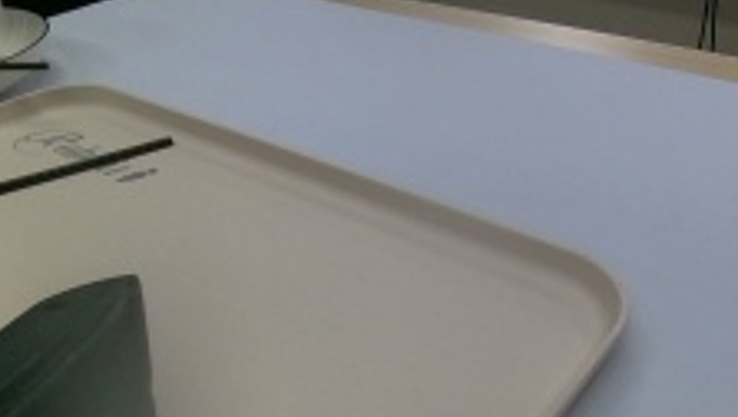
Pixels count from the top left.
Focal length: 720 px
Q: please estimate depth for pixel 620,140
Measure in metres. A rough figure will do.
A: 0.37 metres, roughly.
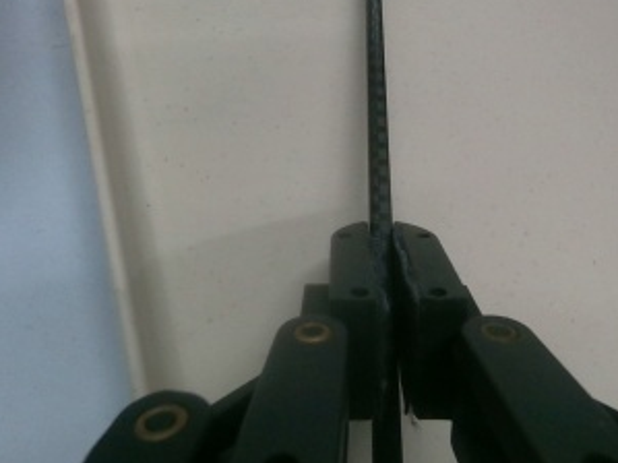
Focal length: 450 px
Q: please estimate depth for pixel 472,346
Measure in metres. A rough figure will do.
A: 0.07 metres, roughly.
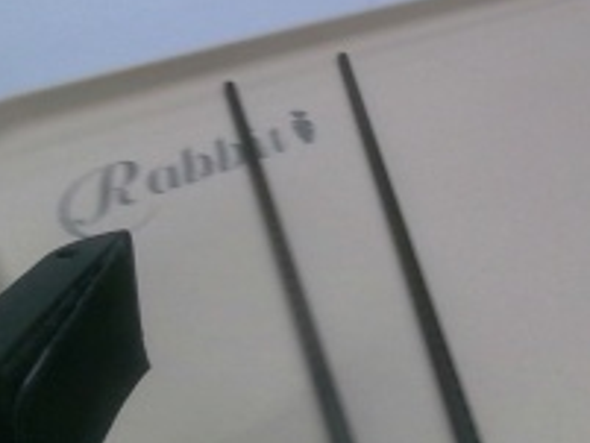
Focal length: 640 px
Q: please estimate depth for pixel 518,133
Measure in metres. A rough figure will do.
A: 0.26 metres, roughly.
